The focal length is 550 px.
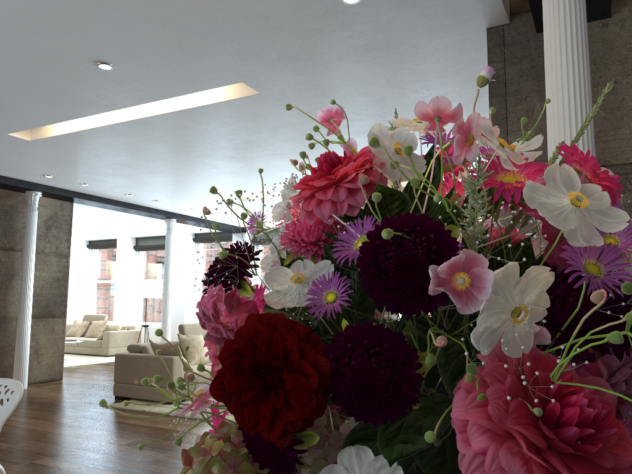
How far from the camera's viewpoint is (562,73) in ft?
6.72

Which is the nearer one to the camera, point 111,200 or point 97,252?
point 111,200

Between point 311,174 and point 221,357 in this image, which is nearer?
point 221,357

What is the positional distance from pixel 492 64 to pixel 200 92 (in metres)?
2.61

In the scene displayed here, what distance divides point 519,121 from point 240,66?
203 cm

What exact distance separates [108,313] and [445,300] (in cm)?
1593

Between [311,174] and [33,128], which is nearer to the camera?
[311,174]

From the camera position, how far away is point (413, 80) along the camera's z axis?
429cm

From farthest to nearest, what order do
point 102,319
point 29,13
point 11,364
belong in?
point 102,319 → point 11,364 → point 29,13

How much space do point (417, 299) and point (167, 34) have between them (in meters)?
3.63

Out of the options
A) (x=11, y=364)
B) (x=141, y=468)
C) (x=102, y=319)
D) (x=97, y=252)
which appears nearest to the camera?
(x=141, y=468)

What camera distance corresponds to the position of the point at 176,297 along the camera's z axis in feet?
44.5

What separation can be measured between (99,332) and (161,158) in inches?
317

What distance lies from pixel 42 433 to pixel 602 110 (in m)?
5.42

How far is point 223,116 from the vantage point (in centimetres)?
516

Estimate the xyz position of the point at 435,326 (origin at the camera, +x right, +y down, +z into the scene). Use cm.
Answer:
(12, 9, 56)

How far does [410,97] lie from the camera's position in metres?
4.64

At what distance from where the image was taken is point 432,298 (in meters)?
0.39

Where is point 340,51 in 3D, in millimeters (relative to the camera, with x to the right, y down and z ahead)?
(174, -1290, 3807)

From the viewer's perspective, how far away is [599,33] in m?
3.16

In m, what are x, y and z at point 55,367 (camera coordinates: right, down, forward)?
(-4.15, 2.08, 8.70)

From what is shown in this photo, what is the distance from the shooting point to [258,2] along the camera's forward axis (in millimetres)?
3197

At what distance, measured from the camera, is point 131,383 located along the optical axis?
22.9 feet
